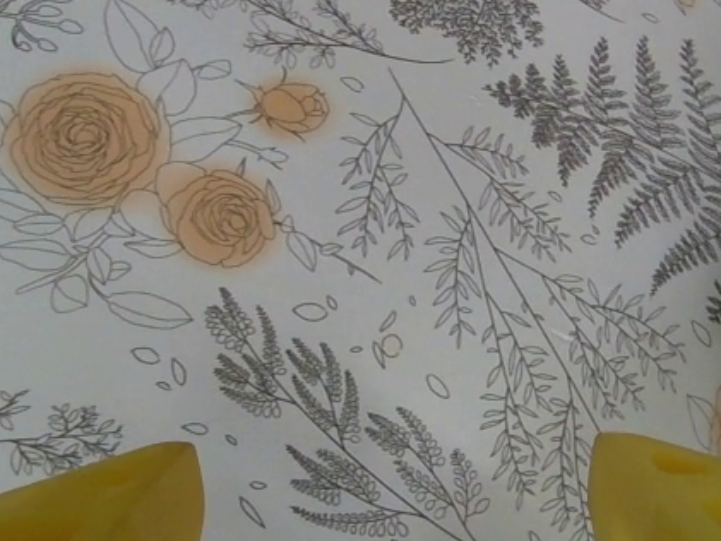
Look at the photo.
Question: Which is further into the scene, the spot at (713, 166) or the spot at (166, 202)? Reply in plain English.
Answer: Seen from the camera, of the spot at (713, 166) and the spot at (166, 202) the further one is the spot at (713, 166).

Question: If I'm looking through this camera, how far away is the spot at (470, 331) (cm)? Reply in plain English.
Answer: Relative to the camera, the spot at (470, 331) sits at a depth of 18.8cm.

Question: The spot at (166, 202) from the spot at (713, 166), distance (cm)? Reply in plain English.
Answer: From the spot at (166, 202) to the spot at (713, 166) it is 18.1cm.

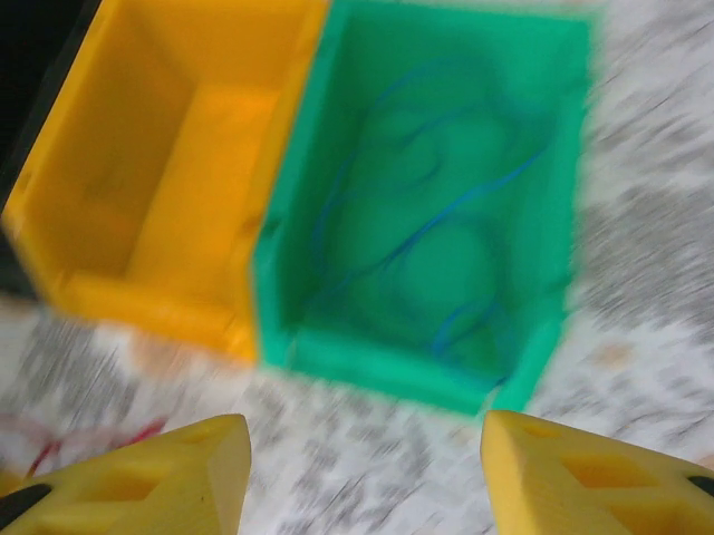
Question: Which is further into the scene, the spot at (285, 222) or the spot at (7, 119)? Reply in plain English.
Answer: Seen from the camera, of the spot at (285, 222) and the spot at (7, 119) the further one is the spot at (7, 119).

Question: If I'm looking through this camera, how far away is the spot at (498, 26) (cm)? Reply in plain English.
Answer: Relative to the camera, the spot at (498, 26) sits at a depth of 19.3cm.

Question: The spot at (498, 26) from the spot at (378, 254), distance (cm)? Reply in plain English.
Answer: From the spot at (498, 26) to the spot at (378, 254) it is 12.5cm.

